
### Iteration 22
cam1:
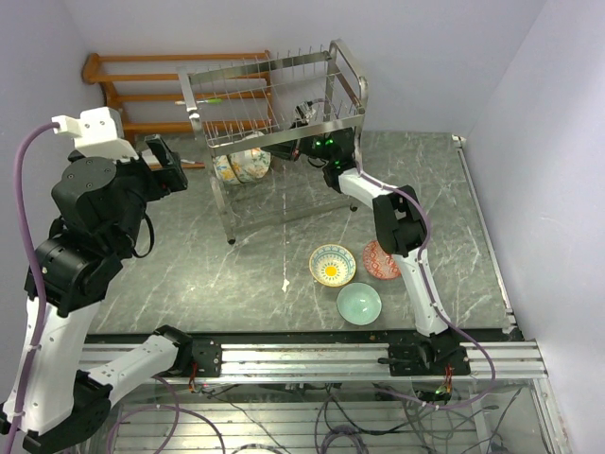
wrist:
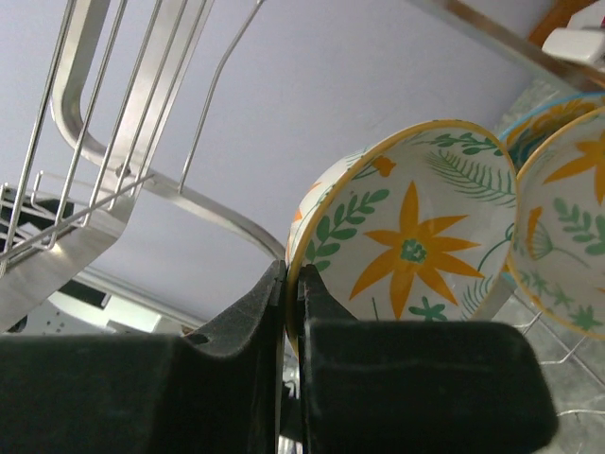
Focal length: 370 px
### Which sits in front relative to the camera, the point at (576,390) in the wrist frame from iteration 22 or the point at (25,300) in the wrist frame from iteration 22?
point at (25,300) in the wrist frame from iteration 22

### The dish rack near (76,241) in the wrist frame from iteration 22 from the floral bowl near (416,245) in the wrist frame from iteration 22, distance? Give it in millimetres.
216


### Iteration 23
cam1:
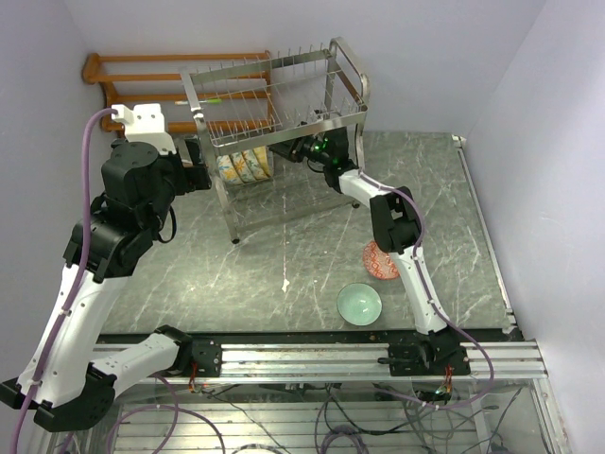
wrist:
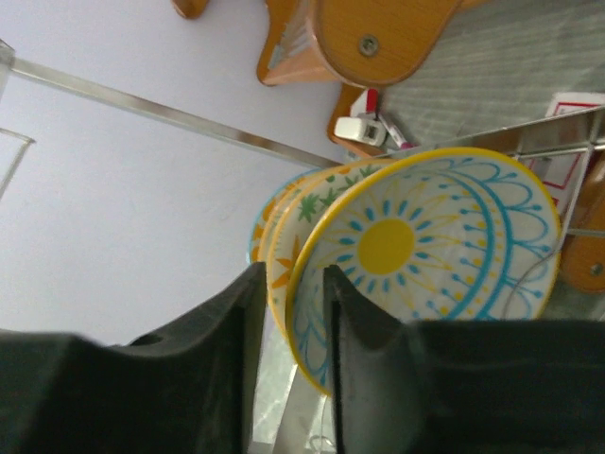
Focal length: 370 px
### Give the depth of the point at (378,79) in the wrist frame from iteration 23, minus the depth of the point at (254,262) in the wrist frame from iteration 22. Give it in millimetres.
-700

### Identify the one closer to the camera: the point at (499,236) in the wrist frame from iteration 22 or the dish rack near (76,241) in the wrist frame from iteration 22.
point at (499,236) in the wrist frame from iteration 22

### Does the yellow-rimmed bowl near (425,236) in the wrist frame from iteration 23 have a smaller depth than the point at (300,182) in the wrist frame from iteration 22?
Yes

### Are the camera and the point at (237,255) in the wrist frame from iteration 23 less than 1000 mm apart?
Yes

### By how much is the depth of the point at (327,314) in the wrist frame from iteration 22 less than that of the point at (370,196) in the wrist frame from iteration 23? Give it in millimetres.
64

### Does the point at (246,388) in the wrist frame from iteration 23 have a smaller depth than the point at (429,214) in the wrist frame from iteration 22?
Yes

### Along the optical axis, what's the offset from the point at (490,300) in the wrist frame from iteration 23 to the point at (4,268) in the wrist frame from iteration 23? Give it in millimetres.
447

